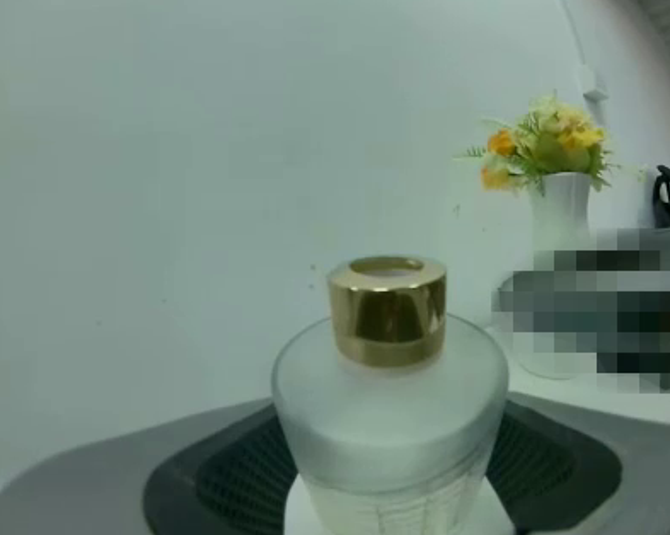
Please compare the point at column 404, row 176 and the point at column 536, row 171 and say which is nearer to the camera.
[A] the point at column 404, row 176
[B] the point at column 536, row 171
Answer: B
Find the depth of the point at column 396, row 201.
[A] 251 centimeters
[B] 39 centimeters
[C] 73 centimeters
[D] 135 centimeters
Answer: B
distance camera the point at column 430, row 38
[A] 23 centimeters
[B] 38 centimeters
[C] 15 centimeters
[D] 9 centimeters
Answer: B
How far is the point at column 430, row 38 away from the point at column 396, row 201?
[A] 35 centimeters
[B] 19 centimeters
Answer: A
